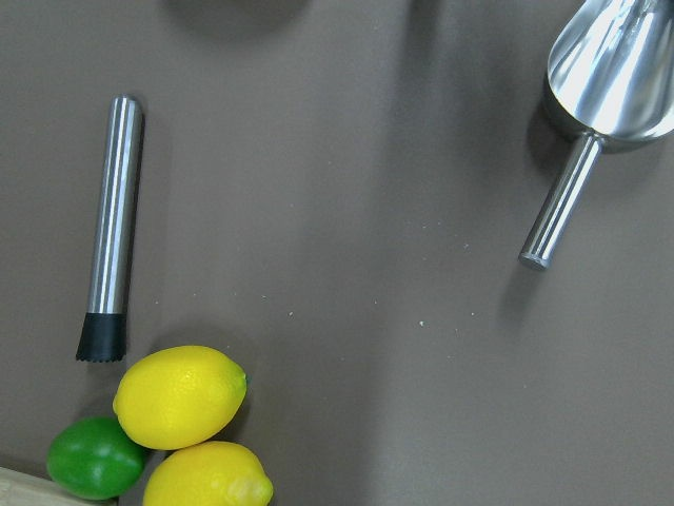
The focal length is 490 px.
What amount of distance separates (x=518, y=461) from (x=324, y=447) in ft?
0.45

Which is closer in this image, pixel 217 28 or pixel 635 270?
pixel 635 270

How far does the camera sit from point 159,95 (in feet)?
1.31

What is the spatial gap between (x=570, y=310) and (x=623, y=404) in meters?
0.07

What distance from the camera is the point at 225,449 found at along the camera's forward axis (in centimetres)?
32.5

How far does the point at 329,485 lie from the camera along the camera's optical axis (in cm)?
35.4

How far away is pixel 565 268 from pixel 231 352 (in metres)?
0.26

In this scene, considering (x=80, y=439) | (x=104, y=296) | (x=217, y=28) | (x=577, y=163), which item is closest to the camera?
(x=577, y=163)

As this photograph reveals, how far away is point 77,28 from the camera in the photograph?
415 millimetres

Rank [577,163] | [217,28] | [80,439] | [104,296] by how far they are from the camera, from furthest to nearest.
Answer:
[217,28]
[104,296]
[80,439]
[577,163]

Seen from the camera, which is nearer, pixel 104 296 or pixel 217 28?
pixel 104 296

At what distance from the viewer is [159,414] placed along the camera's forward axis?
0.31 m

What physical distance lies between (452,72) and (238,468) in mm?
323

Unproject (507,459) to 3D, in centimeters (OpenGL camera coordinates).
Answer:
(11.9, -14.6, -34.2)

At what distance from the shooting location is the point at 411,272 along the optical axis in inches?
14.29

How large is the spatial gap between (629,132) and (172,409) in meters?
0.35

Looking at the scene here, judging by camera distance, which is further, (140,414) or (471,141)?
(471,141)

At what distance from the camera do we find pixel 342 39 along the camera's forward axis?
388 mm

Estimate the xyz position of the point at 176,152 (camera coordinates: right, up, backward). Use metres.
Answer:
(-0.131, 0.080, -0.394)

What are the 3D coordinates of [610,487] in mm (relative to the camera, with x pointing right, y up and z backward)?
(187, -162, -333)

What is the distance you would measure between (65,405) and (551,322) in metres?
0.37

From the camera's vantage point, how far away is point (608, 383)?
13.39 inches

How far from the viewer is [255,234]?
379 millimetres
